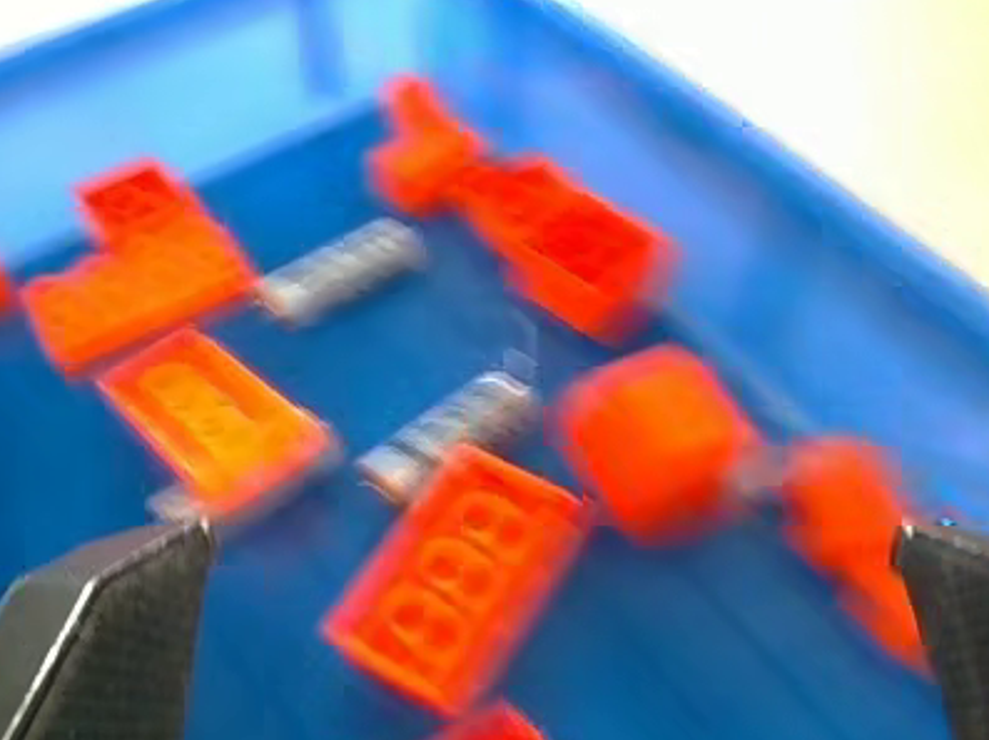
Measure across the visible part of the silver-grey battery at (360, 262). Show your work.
Physical size ≈ 4.8 cm
Edge pixels: (267, 308), (417, 235)
Size in the image = √((417 − 267)² + (308 − 235)²) = 167 px
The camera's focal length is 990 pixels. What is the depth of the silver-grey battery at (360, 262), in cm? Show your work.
Depth = focal length × physical size ÷ size in the image = 990 × 4.8 ÷ 167 = 28.5 cm
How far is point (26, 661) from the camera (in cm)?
6.8
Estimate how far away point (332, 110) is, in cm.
31.1
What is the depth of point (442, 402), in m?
0.245
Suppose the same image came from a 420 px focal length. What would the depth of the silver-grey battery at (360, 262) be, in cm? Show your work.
Depth = focal length × physical size ÷ size in the image = 420 × 4.8 ÷ 167 = 12.1 cm
